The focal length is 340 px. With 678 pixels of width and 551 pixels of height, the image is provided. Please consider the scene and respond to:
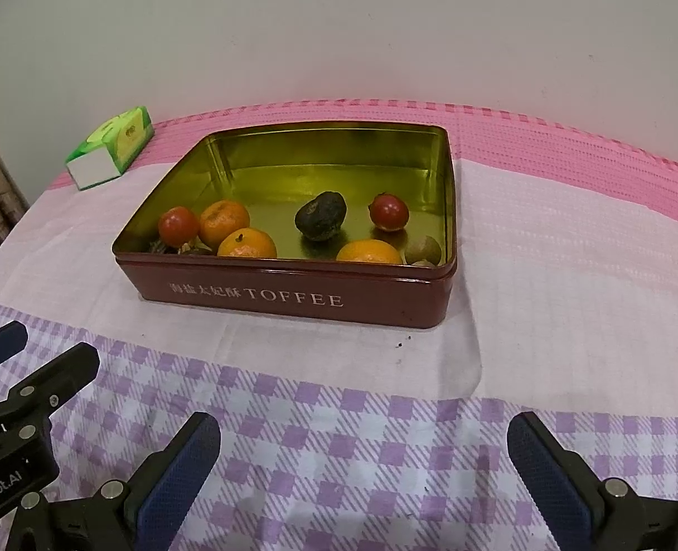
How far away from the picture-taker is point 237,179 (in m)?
0.335

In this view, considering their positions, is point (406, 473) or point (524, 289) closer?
point (406, 473)

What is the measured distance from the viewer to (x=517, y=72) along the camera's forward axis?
0.350 m

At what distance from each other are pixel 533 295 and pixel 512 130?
264mm

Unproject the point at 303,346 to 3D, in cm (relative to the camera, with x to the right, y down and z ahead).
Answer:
(-2.2, 4.1, 20.0)

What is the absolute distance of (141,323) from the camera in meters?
0.226

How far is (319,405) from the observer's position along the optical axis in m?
0.174

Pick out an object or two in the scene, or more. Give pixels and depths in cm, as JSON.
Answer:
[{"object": "dark red tin", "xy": [310, 294], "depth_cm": 19.2}, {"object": "dark wrinkled fruit", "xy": [320, 216], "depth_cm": 23.6}]

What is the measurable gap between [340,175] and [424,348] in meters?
0.189

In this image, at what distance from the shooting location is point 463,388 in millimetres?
168

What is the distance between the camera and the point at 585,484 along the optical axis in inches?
2.13

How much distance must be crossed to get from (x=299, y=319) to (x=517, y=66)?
0.416 m

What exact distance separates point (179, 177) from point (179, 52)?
321 millimetres

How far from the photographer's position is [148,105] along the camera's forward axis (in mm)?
496

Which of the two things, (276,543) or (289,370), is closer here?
(276,543)

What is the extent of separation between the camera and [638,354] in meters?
0.164

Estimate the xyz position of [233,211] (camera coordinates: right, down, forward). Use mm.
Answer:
(-78, -49, 246)

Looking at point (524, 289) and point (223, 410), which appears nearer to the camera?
point (223, 410)
